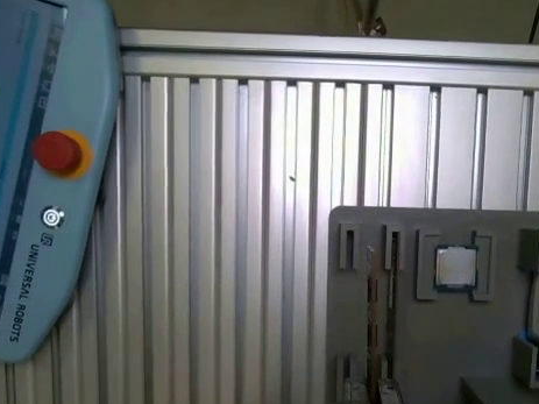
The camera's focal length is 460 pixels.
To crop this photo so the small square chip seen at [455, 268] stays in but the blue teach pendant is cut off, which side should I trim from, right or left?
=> left
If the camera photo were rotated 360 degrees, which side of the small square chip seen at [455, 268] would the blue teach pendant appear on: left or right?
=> left
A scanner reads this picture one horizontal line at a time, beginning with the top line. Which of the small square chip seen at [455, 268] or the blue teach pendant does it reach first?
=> the blue teach pendant
